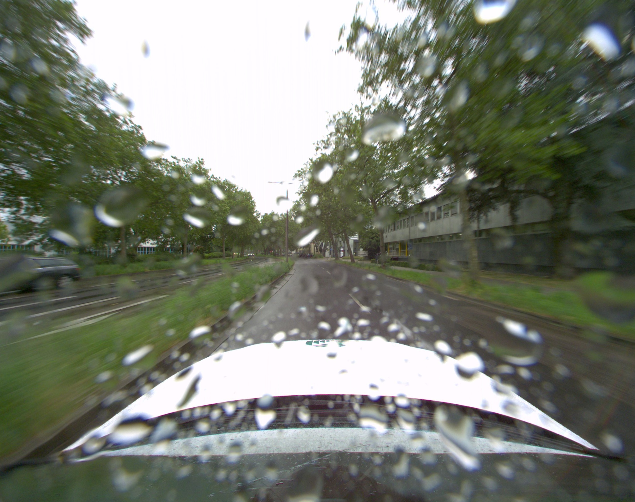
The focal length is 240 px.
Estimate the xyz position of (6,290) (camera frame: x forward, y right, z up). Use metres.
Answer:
(8.93, -11.88, -1.52)

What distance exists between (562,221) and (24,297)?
24.1m

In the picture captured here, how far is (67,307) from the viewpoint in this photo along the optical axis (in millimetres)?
6825

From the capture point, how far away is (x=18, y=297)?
861 centimetres

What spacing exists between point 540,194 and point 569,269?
440 centimetres

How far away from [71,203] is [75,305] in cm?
1942

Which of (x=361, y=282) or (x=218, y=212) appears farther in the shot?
(x=218, y=212)

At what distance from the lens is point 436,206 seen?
2972cm

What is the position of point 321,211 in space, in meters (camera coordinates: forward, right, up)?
(33.59, -0.09, 5.35)

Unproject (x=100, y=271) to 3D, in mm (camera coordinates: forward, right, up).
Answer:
(16176, -15112, -1462)

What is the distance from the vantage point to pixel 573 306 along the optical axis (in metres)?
5.53

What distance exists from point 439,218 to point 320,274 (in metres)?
19.1

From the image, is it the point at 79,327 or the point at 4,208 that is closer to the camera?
the point at 79,327

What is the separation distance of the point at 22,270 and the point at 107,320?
10942 millimetres

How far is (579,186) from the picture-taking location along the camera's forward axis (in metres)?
10.7

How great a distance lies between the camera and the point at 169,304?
527 centimetres

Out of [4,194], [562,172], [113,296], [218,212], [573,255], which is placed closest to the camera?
[113,296]

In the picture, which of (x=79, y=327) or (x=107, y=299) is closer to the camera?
(x=79, y=327)

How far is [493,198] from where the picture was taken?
16269mm

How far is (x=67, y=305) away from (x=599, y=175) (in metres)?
19.5

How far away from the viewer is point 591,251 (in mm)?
13853

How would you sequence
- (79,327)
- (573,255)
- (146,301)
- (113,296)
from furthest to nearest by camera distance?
(573,255) > (113,296) > (146,301) > (79,327)

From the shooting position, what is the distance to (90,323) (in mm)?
3105
